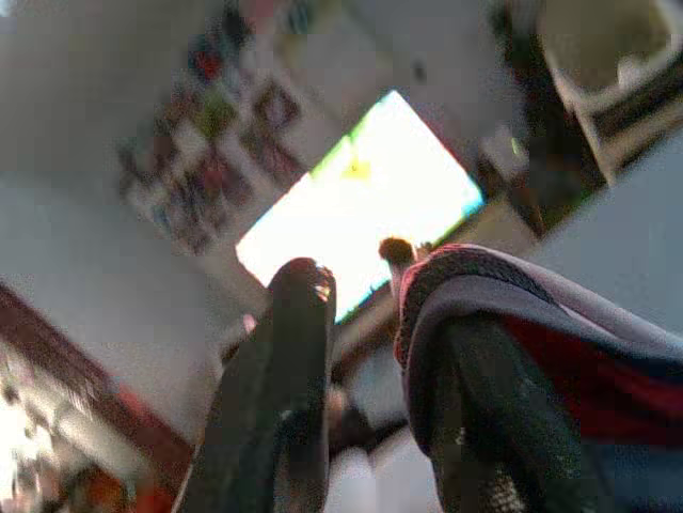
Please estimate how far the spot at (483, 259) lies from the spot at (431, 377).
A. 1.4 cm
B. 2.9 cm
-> B
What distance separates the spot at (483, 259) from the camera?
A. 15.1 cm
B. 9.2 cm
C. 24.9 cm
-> B
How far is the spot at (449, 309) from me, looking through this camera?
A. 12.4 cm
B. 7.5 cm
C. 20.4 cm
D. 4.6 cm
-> B
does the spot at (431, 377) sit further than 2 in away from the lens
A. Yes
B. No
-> A
